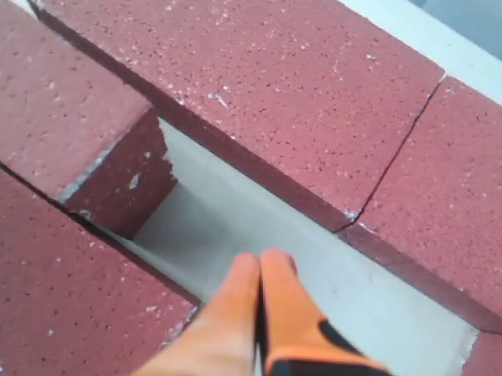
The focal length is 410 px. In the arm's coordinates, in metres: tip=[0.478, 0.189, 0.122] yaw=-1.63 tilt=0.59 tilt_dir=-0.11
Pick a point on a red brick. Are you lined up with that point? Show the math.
Red brick: pixel (290, 85)
Spot straight below the gripper: (252, 277)
Offset right in the picture ≈ 0.020 m
Offset up in the picture ≈ 0.109 m
Picture right, in the arm's axes = (cos(yaw), sin(yaw)) = (cos(-1.63), sin(-1.63)) = (-0.059, -0.998)
Picture up, in the arm's axes = (-sin(yaw), cos(yaw)) = (0.998, -0.059)
Move = offset right * picture right + offset up * picture up = 0.020 * (-0.059, -0.998) + 0.109 * (0.998, -0.059) = (0.108, -0.026) m
Target = tip + move = (0.478, 0.189) + (0.108, -0.026) = (0.586, 0.163) m
Distance to move = sqrt(0.108^2 + (-0.026)^2) = 0.111 m
Lined up (within 0.02 m)? 0.111 >= 0.02, so no
